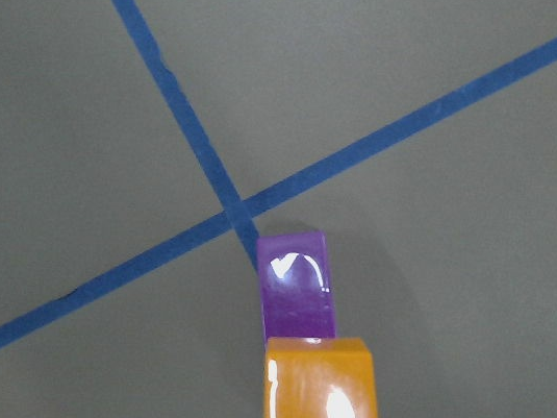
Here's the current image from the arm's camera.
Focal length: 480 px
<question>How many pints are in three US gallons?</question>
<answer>There are 24 US pints in three US gallons.</answer>
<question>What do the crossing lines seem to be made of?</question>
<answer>They look like strips of blue tape.</answer>
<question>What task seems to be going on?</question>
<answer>It looks like block handling, perhaps lining up or placing blocks near the marked crossing, though the exact goal isn't clear.</answer>
<question>Please tell me whether the purple block @ 295,296 or the orange block @ 319,400 is farther from the camera.</question>
<answer>purple block</answer>
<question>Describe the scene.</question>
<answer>A plain grey surface is marked with two blue lines that cross each other. Near the crossing is a shiny purple block, with a glossy orange block-like object next to it at the bottom edge of the photo.</answer>
<question>Tell me the distance from the viewpoint to the spot at 67,113. (Unit: centimetres)</question>
<answer>24.2</answer>
<question>What's the distance from my viewpoint to the spot at 385,164, in centimetres?</question>
<answer>23.3</answer>
